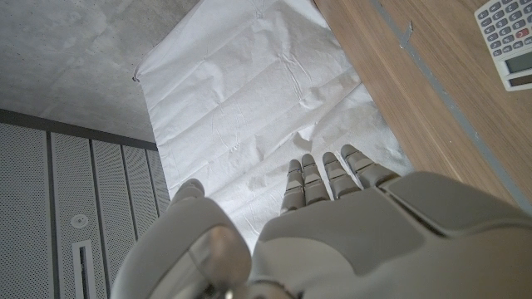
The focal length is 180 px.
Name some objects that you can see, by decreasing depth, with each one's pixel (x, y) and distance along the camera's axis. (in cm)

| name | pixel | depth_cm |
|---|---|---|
| gray perforated metal cabinet | [162, 197] | 155.7 |
| gray perforated metal cabinet | [140, 189] | 142.7 |
| gray perforated metal cabinet | [117, 225] | 119.8 |
| gray perforated metal cabinet | [81, 270] | 97.7 |
| white cloth | [238, 90] | 76.1 |

